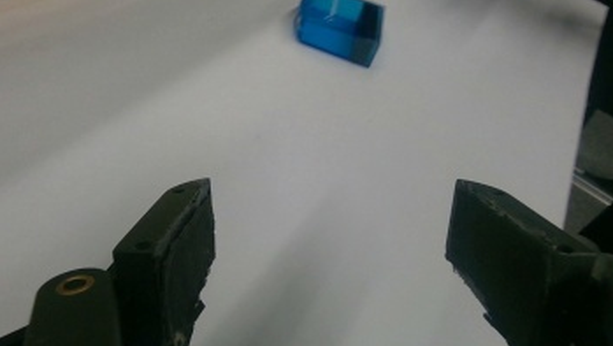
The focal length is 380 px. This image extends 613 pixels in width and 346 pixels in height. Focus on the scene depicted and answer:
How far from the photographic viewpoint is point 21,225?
15.3 centimetres

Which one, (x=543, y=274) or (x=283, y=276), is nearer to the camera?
(x=543, y=274)

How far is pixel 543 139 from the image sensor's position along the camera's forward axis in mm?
282

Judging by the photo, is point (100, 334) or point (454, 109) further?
point (454, 109)

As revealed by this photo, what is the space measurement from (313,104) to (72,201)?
0.462ft

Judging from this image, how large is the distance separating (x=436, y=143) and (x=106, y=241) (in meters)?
0.20

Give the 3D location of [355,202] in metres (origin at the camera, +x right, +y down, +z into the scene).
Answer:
(0.026, 0.016, 0.204)

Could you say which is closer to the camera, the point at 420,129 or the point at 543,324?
the point at 543,324

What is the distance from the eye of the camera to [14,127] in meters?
0.18

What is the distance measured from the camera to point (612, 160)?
1533 mm

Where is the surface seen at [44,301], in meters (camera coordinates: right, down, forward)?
(-0.042, 0.021, 0.060)

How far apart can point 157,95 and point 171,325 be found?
16.7 cm

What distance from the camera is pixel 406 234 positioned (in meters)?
0.20

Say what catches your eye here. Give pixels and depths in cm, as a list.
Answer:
- box (341,25): 26.1 cm

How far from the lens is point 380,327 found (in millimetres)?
169

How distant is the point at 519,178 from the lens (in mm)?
250

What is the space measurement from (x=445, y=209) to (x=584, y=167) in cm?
157.6

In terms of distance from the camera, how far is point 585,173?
1.43 meters
